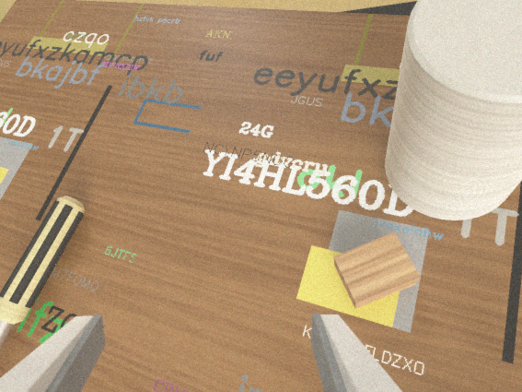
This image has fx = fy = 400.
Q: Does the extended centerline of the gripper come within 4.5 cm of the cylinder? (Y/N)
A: N
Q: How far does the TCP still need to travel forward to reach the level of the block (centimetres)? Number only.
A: 5.1
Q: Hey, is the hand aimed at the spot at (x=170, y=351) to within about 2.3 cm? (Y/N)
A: N
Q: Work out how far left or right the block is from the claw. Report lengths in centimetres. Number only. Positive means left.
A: -6.6
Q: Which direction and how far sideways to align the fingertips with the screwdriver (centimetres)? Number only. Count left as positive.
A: 10.2
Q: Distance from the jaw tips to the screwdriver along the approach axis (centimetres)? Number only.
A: 8.0
